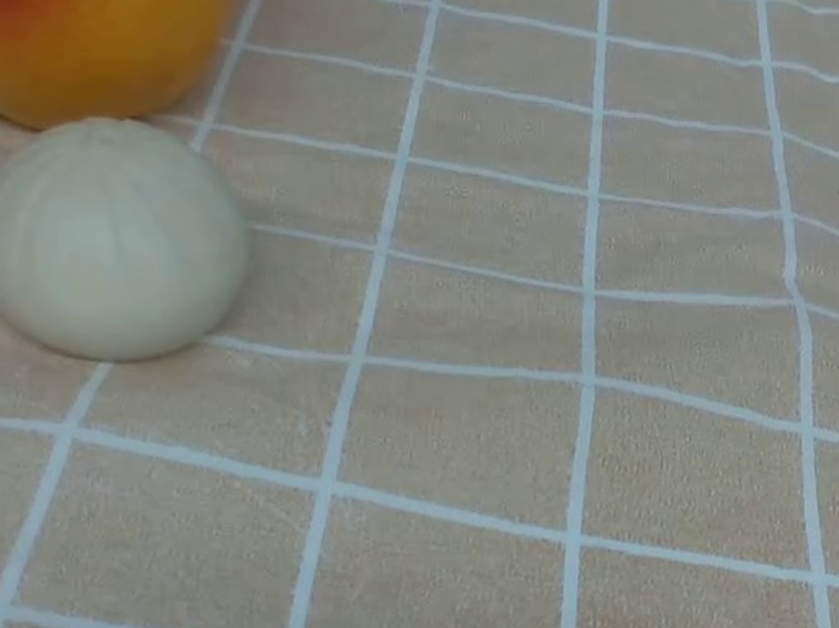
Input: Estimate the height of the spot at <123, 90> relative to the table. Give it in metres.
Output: 0.018 metres
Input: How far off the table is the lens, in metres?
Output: 0.205 metres
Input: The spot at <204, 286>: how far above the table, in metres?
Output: 0.018 metres
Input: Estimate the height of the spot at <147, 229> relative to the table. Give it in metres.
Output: 0.030 metres
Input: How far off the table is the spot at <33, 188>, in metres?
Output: 0.032 metres
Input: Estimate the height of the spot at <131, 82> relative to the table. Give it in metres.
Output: 0.019 metres
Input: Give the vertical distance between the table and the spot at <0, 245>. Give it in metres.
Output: 0.023 metres
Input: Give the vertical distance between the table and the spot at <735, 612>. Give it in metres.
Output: 0.000 metres
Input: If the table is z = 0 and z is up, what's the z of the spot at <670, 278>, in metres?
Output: 0.000 metres
